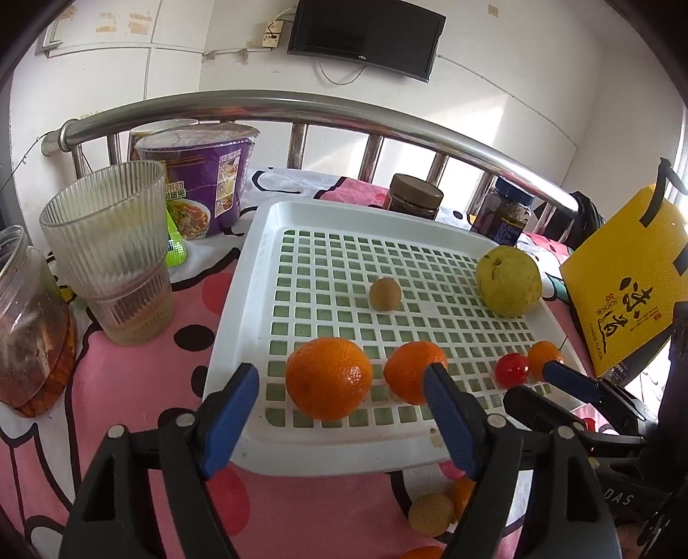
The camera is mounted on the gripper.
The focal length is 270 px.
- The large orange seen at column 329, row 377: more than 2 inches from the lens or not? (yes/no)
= yes
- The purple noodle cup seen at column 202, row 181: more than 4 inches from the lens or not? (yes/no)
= yes
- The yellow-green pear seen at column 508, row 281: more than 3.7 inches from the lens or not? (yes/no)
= yes
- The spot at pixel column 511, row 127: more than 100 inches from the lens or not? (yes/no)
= no
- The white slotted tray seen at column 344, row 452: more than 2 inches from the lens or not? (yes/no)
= yes
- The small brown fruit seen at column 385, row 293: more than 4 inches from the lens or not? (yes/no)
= yes
